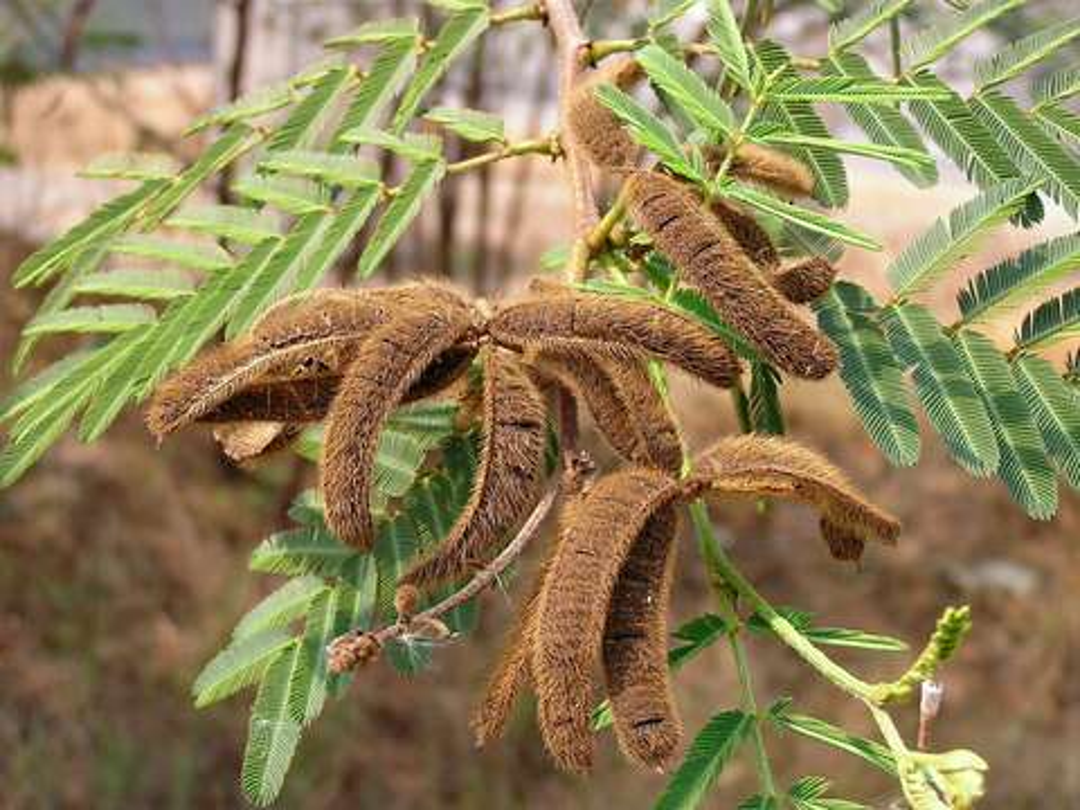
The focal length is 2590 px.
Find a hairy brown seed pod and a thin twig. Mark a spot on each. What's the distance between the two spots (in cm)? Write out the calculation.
Hairy brown seed pod: at (282, 349), depth ≈ 56.6 cm
Thin twig: at (475, 586), depth ≈ 56.3 cm
Offset in the image plane ≈ 6.7 cm
Depth offset = 56.6 − 56.3 = 0.3 cm
Total distance = √(offset in the image plane² + depth offset²) = √(6.7² + 0.3²) = 6.7 cm
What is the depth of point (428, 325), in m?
0.56
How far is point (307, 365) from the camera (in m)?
0.57
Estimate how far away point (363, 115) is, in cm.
72.0
